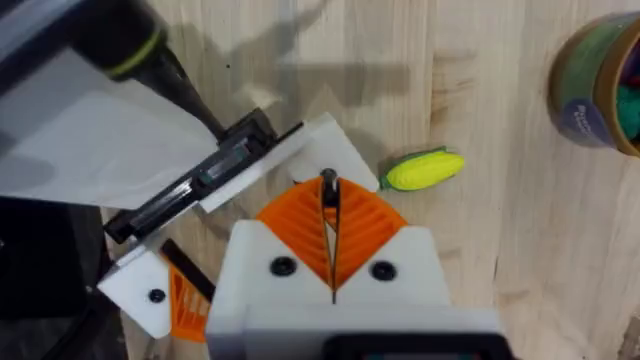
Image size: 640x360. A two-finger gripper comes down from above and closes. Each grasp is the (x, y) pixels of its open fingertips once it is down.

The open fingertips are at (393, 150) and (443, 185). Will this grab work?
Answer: Yes

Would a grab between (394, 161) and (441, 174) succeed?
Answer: No

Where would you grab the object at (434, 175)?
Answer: [[414, 143], [421, 191]]

